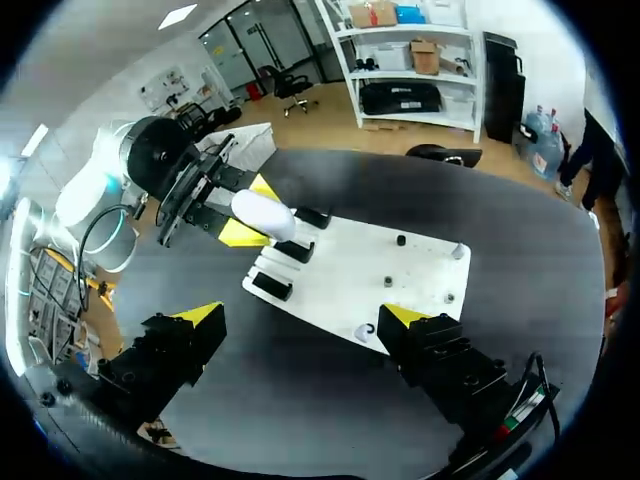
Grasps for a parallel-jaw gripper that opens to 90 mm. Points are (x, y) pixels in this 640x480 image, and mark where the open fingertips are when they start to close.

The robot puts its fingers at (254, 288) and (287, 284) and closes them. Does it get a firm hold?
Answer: No

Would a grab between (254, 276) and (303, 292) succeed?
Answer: Yes

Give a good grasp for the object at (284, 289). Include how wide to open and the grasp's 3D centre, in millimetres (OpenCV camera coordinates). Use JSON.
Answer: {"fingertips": [[267, 302], [282, 275]], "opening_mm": 43, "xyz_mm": [-46, 77, 283]}

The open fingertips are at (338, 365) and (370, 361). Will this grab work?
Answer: No

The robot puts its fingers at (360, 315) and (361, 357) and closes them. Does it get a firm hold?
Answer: Yes

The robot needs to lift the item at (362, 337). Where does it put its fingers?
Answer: [[363, 311], [363, 361]]

